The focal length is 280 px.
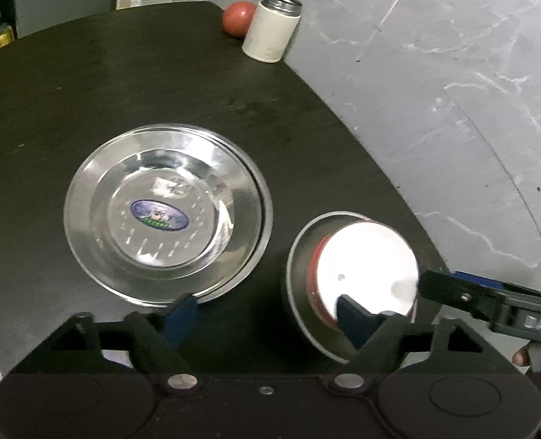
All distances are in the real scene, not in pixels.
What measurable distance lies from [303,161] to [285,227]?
0.092 metres

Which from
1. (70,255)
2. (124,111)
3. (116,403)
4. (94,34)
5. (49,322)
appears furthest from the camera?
(94,34)

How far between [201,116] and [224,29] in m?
0.224

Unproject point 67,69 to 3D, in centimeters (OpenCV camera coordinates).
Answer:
(-27.9, -21.2, 28.1)

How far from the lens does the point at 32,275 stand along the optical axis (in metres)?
0.176

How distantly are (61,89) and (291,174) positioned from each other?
315mm

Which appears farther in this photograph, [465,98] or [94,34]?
[94,34]

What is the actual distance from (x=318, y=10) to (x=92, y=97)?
330 millimetres

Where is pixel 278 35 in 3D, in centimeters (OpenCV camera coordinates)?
(1.3, -27.7, 36.7)

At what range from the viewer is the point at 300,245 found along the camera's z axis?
0.692 feet

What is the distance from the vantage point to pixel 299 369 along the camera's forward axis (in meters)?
0.218

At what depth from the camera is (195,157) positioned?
0.832 ft

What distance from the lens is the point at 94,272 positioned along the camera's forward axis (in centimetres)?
17.1

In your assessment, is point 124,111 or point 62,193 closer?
point 62,193

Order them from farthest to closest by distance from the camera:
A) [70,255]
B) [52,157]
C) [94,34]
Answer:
[94,34], [52,157], [70,255]

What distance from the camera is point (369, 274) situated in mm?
201

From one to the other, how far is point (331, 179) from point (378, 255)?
5.60 inches

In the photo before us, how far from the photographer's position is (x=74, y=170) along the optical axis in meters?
0.229

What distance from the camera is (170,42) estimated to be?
363 mm

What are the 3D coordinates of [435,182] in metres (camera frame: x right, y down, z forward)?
(0.211, -0.049, 0.321)

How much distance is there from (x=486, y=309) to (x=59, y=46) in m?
0.595

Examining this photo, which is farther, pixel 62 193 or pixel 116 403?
pixel 62 193

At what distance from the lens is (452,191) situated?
1.000 feet
